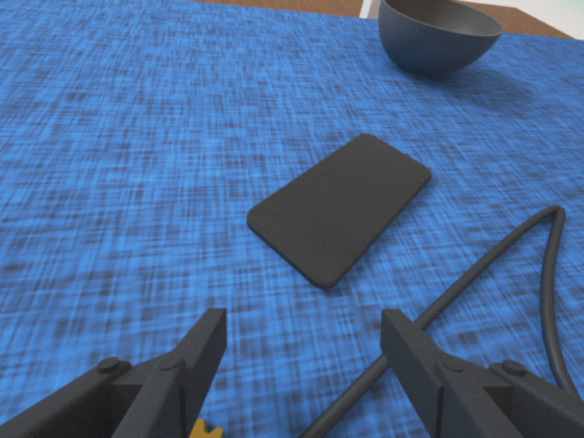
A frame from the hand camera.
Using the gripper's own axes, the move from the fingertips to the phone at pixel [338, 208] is 2.7cm to the right, 4.1cm up and 8.0cm forward.
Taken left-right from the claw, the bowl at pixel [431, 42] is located 14.4cm to the right.
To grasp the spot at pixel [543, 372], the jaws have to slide right.
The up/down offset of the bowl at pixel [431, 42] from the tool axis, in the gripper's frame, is 20.8cm up.
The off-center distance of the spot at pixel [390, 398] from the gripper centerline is 4.1cm to the right.
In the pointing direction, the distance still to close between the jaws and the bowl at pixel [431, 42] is 20.9cm.
